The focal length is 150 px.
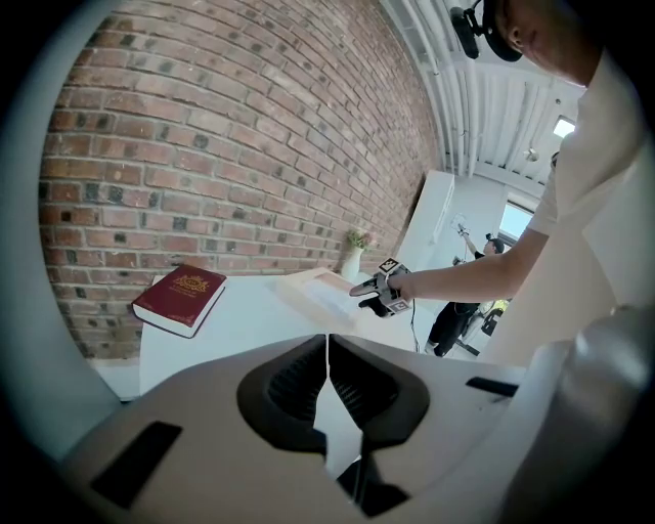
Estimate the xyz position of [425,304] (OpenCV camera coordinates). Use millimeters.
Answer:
(1020, 469, 1478)

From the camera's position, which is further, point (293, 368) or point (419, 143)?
point (419, 143)

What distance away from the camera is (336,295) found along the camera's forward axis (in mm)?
707

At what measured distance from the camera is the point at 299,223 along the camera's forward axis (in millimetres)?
668

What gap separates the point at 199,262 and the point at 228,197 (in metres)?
0.242

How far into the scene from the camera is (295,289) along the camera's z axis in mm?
514

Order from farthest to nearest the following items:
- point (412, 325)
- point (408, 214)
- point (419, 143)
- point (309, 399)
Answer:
point (408, 214), point (419, 143), point (412, 325), point (309, 399)

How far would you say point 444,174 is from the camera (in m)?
1.321

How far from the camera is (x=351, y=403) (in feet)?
0.259

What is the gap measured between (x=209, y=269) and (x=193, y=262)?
6.0 cm

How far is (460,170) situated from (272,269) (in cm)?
319.6

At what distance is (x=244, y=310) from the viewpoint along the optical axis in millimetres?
406

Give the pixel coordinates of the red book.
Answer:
(180, 297)

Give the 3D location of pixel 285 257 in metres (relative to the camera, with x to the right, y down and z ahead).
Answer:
(-0.206, -0.016, 0.690)

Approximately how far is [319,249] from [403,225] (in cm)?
124.5

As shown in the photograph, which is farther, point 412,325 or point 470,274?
point 412,325

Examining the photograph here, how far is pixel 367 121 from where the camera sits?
0.656 m

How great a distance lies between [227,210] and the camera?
0.439 m
